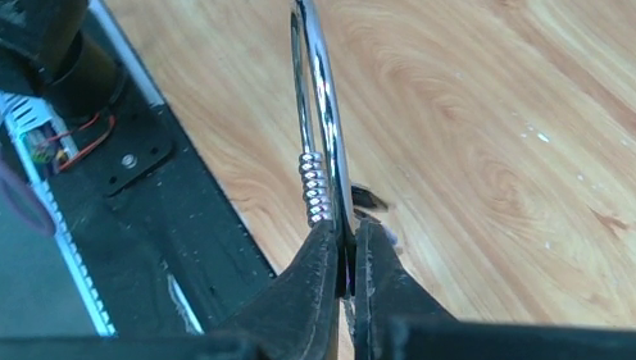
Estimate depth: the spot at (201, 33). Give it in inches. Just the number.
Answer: 19.4
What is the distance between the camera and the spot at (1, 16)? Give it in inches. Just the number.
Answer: 13.9
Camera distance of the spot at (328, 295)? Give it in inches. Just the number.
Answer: 3.7
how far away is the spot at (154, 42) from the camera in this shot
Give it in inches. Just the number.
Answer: 19.7
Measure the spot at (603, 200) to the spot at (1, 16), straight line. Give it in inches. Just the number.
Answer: 16.1
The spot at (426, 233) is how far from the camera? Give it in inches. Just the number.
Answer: 15.1
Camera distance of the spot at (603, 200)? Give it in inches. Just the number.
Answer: 14.2
